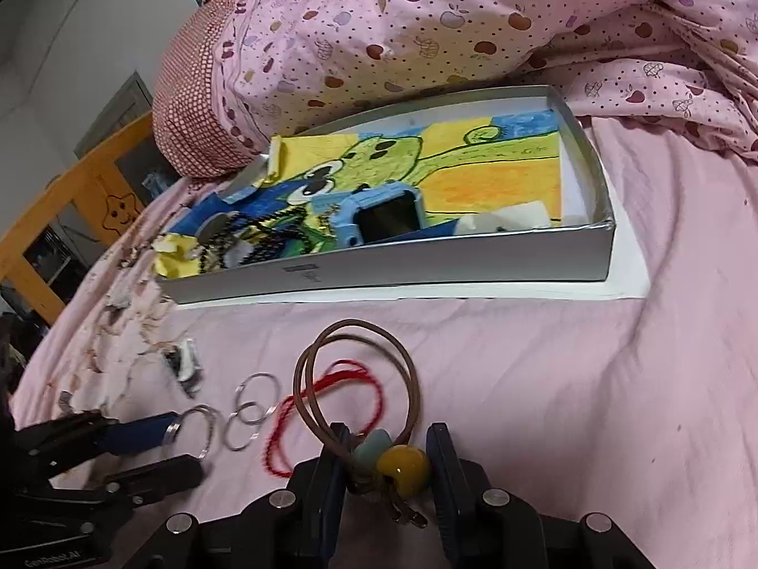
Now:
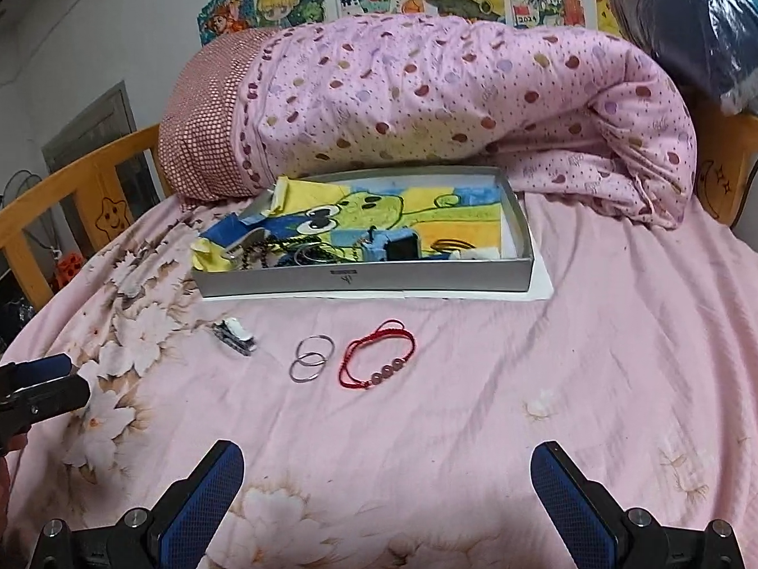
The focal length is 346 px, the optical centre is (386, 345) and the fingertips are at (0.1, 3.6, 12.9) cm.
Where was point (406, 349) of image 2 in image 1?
[370, 409]
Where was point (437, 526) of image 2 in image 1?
out of view
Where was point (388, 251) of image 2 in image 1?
[363, 225]
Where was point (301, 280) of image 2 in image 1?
[260, 281]
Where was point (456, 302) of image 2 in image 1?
[478, 307]
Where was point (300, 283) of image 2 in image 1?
[262, 284]
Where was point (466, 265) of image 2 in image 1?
[489, 243]
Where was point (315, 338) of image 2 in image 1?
[260, 378]
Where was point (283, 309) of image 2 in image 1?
[236, 328]
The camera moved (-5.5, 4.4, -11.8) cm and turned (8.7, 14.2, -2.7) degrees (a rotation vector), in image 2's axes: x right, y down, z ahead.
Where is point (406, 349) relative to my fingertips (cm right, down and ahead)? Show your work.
Same point in image 1: (370, 409)
Lens distortion: small
With the camera's turn undone = (370, 409) rotated by (-8.7, -14.2, 2.7) degrees = (274, 467)
Parallax in x = 274 - 406 = -132 px
Pixels from centre = 274 - 386 = -112 px
Depth = (focal length * move right - pixels from centre * move ahead) / parallax = (346 * (-5.5) - (-112) * (-11.8)) / (-132) = (-1903 - 1321.6) / (-132) = -3224.6 / (-132) = 24.4 cm
Right of the camera = (x - centre x) * depth / focal length = (406 - 386) * 24.4 / 346 = 1.4 cm
Down from the camera = (y - centre y) * depth / focal length = (349 - 345) * 24.4 / 346 = 0.3 cm
Offset = (right, down, depth) - fingertips = (1.4, 0.3, 24.4) - (0.1, 3.6, 12.9) = (1.3, -3.3, 11.5) cm
Would closing now pinch that exact spot? no
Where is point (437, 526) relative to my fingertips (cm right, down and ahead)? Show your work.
Same point in image 1: out of view, so can't triangulate
Depth by eye ≈ 15.4 cm
Right of the camera ≈ 2.5 cm
Down from the camera ≈ 9.0 cm
Offset = (right, down, depth) - fingertips = (2.5, 9.0, 15.4) - (0.1, 3.6, 12.9) = (2.4, 5.4, 2.5) cm
Would closing now pinch that exact spot? no
